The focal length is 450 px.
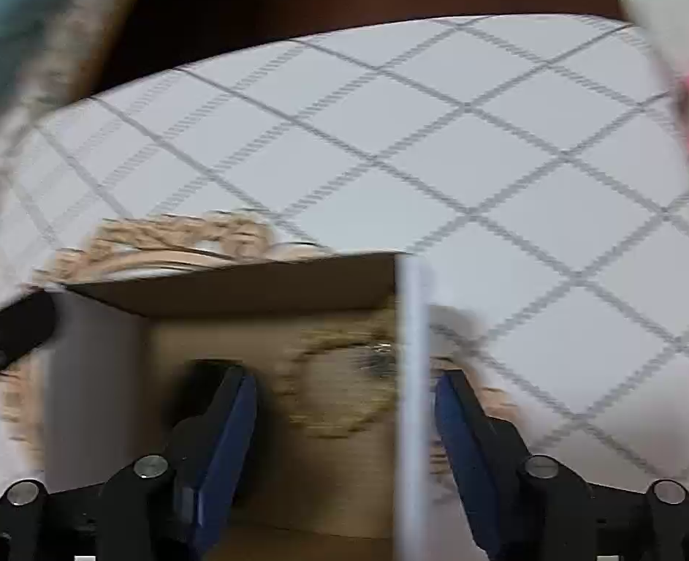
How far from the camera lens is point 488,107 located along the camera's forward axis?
0.235 m

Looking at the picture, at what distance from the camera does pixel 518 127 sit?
226 mm

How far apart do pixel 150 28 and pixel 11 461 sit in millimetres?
1241

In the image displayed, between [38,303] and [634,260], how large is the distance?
25.5 centimetres

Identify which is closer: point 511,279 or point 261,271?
point 261,271

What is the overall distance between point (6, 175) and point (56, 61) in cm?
16.6

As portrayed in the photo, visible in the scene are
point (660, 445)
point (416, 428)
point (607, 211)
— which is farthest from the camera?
point (607, 211)

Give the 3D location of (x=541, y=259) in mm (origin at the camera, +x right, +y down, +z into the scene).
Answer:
(96, -10, 205)

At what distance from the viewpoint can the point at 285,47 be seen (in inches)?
11.43

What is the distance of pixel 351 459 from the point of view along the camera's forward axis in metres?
0.202

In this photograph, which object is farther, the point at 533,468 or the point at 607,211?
the point at 607,211

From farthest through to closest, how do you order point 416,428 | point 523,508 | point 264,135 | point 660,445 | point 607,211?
point 264,135
point 607,211
point 660,445
point 416,428
point 523,508

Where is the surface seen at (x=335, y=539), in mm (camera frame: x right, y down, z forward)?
(-4, 122, 187)

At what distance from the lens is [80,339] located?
206 mm

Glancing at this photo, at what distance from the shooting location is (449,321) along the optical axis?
0.689ft

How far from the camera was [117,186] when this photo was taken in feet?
0.982

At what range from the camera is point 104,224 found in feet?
0.961

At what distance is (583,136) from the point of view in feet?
0.703

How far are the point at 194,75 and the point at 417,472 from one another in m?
0.315

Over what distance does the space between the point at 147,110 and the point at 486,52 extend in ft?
0.833

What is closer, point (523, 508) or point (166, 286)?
point (523, 508)

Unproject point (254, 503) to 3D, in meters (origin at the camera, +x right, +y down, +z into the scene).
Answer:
(-0.046, 0.115, 0.209)

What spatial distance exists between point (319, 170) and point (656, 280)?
0.193 metres
